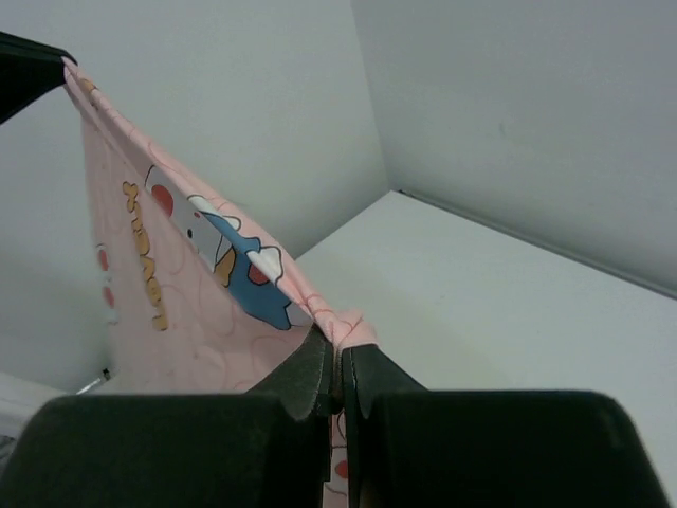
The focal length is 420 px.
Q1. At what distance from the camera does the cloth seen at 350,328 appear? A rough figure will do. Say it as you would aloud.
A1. Five inches.

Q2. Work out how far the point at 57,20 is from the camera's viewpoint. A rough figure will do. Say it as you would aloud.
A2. Twenty-four inches.

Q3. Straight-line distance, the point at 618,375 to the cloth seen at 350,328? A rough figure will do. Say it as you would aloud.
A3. Twenty-five inches.

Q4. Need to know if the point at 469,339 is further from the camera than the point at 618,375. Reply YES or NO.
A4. YES.

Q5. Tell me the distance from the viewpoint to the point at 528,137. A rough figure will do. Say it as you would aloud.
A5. Thirty inches.

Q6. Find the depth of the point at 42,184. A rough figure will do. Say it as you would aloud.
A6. Twenty-seven inches.

